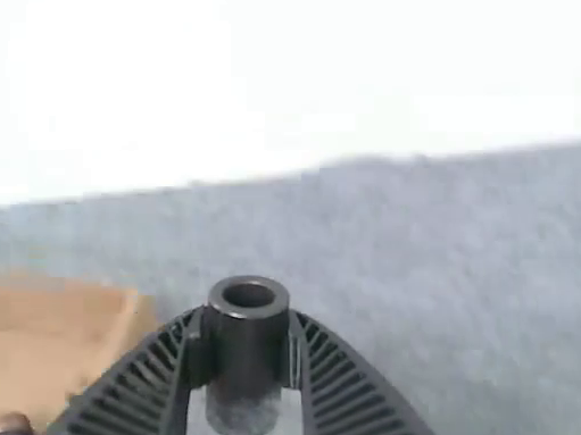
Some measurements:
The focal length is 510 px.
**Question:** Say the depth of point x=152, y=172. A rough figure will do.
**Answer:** Approx. 17 in

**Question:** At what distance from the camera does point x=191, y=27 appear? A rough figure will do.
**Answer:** Approx. 14 in

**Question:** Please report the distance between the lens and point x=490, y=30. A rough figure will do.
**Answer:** Approx. 15 in

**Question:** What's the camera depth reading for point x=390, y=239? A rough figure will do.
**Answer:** Approx. 15 in

